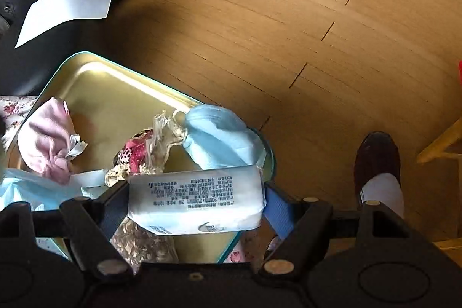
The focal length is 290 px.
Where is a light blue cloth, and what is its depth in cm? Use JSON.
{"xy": [218, 139], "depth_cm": 22.6}
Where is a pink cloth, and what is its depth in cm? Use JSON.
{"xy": [42, 139], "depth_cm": 28.0}
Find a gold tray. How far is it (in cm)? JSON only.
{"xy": [110, 100], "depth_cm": 33.2}
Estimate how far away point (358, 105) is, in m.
0.61
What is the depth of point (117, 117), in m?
0.32
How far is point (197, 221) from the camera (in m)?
0.12
